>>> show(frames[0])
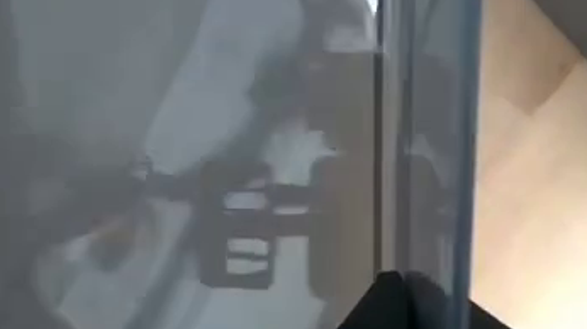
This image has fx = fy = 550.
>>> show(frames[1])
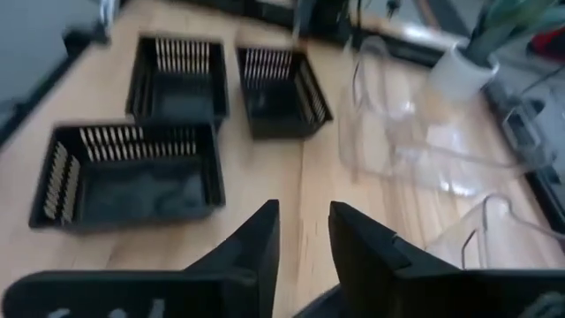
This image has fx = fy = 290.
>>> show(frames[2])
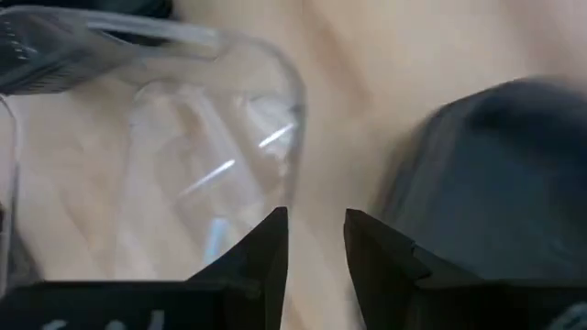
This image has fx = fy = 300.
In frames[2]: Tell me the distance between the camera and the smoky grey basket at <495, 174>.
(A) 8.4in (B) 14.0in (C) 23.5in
A
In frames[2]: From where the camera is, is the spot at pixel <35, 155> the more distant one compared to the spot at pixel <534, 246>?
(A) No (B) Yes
B
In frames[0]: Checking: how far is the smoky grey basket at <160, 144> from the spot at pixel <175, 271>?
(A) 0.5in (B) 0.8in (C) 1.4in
C
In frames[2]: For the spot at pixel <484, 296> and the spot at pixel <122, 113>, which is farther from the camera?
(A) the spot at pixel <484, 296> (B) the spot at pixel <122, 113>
B
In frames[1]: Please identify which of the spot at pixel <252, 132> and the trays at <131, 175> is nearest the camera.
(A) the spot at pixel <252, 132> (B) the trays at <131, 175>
B
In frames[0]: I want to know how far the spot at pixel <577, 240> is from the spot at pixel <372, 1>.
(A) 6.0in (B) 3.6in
B
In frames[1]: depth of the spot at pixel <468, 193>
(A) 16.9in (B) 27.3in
A
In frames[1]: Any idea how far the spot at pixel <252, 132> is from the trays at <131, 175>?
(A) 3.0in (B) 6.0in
B
